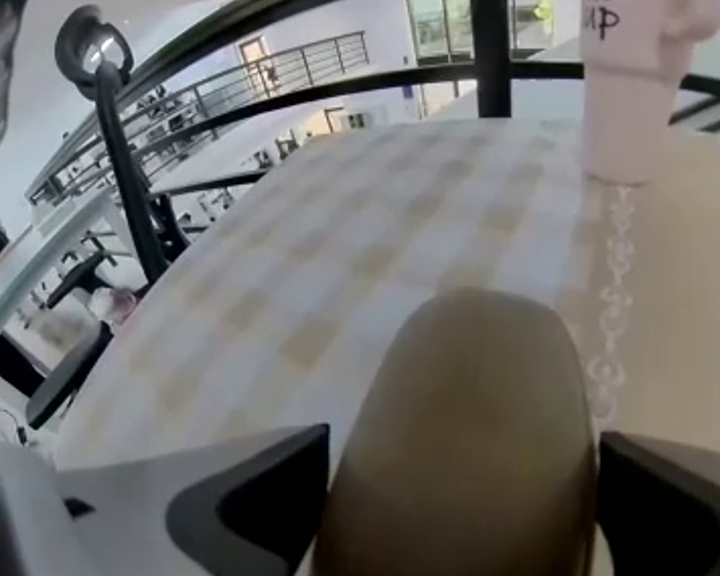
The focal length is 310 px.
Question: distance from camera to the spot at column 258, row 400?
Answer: roughly 18.4 cm

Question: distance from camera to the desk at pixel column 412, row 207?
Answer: roughly 26.6 cm

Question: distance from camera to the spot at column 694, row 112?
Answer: roughly 94.0 cm

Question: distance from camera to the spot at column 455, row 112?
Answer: roughly 184.2 cm

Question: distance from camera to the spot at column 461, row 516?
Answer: roughly 5.9 cm

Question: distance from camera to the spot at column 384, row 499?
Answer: roughly 7.0 cm

